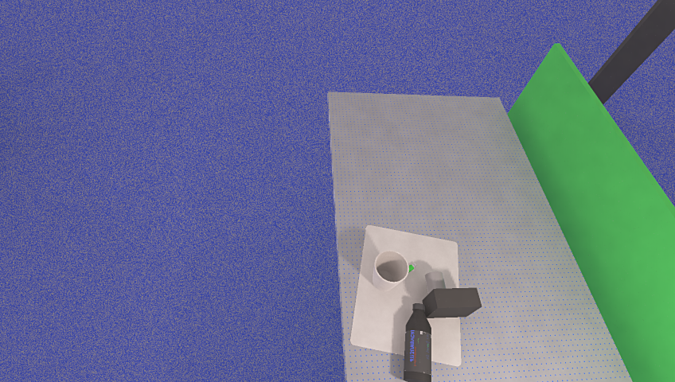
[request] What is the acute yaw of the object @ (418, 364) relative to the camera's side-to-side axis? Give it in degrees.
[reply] 81
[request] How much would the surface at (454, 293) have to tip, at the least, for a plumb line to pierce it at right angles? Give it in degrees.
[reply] 0
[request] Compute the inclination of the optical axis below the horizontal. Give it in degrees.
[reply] 55
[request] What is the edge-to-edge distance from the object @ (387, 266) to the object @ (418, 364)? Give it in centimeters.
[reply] 6
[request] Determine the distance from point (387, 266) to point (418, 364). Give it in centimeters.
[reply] 24
